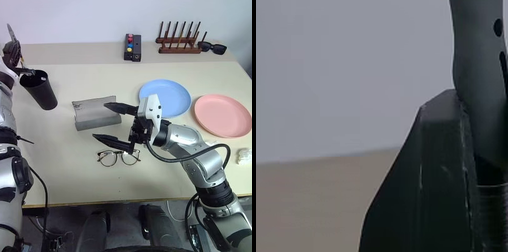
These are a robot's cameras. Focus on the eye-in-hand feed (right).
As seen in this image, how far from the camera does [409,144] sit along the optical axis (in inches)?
3.15

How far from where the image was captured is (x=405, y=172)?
0.073m

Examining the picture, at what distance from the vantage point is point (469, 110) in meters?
0.091

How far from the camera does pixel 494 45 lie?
0.287ft

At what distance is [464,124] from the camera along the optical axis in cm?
8.1

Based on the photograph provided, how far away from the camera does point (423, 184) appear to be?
69mm
